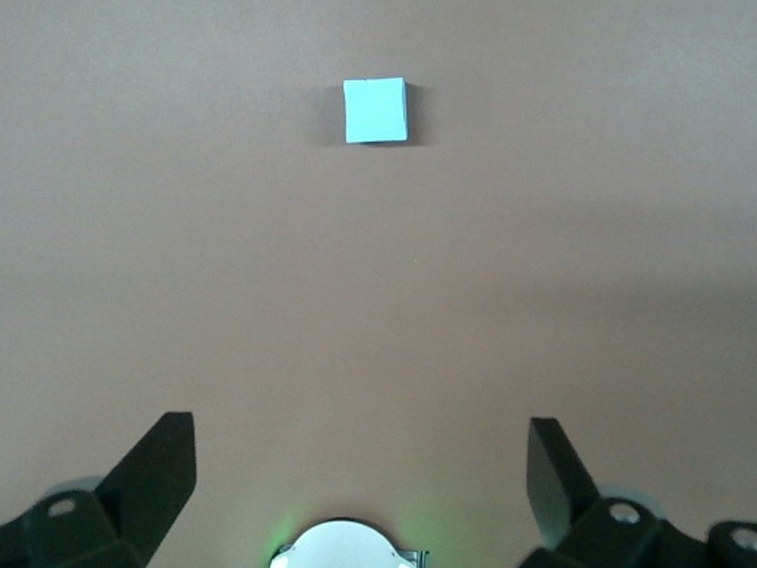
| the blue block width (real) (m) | 0.063 |
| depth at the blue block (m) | 0.562 |
